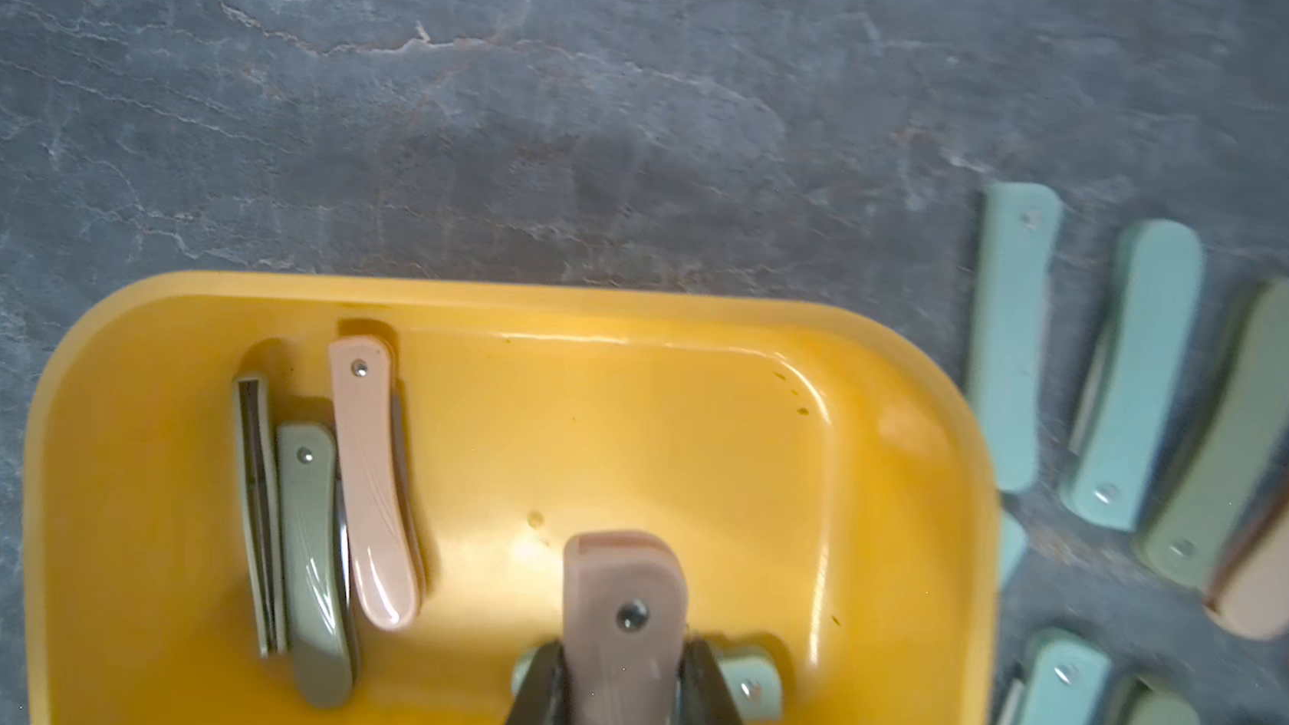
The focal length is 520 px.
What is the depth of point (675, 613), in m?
0.085
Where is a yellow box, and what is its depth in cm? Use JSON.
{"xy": [757, 428], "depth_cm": 18.9}
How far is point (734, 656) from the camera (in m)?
0.190
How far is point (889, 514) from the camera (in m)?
0.165
